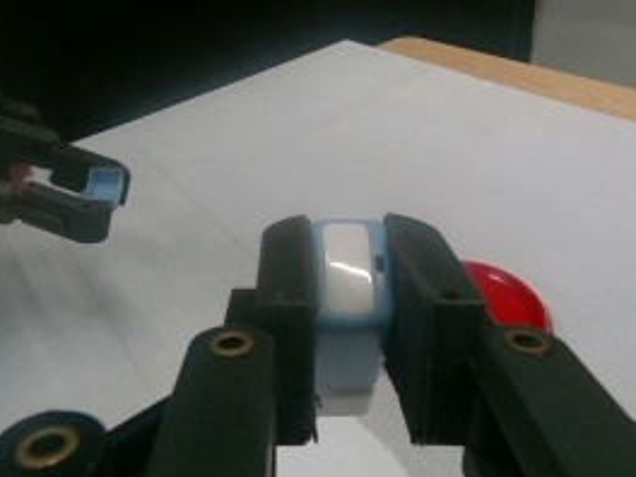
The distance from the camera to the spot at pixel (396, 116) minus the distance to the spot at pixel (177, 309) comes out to 157 mm.
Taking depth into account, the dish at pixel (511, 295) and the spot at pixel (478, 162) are 151 mm apart.
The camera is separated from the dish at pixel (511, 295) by 261 mm.
